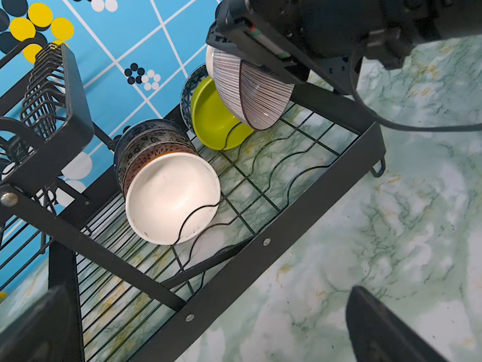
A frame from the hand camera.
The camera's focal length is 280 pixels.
1. Distance of the dish rack near 62,338 from the lens?
~0.095 m.
2. Please state the horizontal and vertical adjustment that aligns the gripper's axis with the dish rack near 62,338.
Left 0.046 m, down 0.009 m.
3. Estimate how much forward motion is left before the fingertips draw level with the white bowl near 175,185.
~0.259 m.
